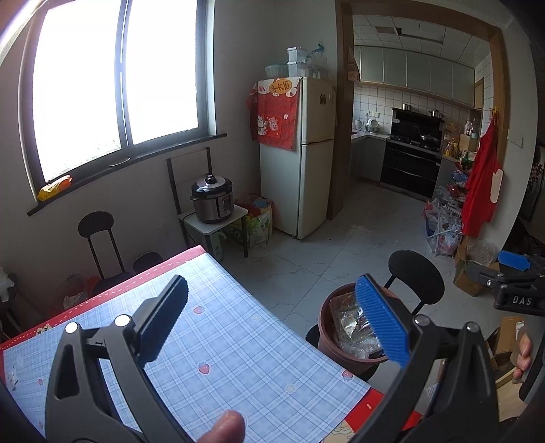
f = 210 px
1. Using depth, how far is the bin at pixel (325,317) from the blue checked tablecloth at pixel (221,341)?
about 267 mm
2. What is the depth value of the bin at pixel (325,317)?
about 491 mm
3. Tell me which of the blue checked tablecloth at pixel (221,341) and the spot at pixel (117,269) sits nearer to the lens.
the blue checked tablecloth at pixel (221,341)
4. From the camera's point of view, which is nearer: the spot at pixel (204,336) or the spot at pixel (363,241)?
the spot at pixel (204,336)
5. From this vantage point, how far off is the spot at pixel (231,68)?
about 1357 mm
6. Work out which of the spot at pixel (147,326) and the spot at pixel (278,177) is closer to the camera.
the spot at pixel (147,326)
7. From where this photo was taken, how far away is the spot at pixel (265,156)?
about 1742 mm
